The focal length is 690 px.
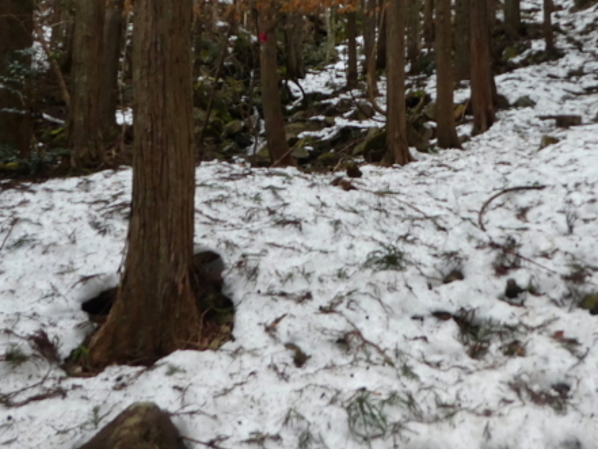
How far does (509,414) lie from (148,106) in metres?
2.58

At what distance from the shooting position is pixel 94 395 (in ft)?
12.3

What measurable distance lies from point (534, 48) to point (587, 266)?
1221cm

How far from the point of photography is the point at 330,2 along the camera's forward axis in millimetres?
9204

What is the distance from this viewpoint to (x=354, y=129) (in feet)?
37.2

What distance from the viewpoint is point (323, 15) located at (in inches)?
971

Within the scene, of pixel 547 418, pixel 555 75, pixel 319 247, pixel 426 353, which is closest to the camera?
pixel 547 418

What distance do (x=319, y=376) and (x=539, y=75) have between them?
1160cm

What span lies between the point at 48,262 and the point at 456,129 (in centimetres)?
702

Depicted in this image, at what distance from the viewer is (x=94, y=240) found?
5363 millimetres

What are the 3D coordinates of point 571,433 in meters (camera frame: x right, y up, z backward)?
(1.38, -1.06, -3.47)

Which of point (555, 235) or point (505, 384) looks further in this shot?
point (555, 235)

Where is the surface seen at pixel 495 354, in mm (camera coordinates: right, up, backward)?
(1223, -806, -4256)

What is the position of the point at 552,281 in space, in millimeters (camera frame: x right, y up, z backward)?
(1915, -433, -5090)

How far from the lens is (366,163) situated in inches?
365

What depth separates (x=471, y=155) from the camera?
30.2 ft

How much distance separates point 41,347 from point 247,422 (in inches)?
54.9

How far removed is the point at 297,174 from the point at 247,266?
279 cm

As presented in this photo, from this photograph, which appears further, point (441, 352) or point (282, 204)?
point (282, 204)

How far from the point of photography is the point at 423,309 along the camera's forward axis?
4.72 m

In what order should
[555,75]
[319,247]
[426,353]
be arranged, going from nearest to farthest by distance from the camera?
[426,353]
[319,247]
[555,75]

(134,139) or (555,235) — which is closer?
(134,139)

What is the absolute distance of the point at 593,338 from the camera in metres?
4.25
